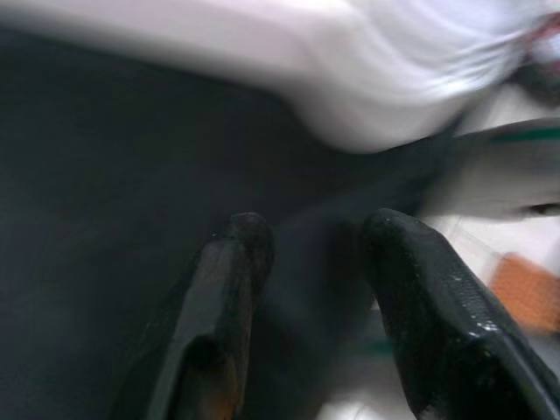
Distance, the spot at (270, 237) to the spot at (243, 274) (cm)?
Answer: 3.1 centimetres
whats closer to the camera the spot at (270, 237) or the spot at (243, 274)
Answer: the spot at (243, 274)
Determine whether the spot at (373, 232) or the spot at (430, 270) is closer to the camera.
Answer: the spot at (430, 270)
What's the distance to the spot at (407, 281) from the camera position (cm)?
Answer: 6.8 centimetres
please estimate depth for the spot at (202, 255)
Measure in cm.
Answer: 7.2 centimetres
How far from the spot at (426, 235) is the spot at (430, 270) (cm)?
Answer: 1.2 centimetres
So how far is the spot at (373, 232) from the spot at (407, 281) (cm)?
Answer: 2.1 centimetres
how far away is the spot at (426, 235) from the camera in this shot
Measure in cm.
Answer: 7.6 centimetres
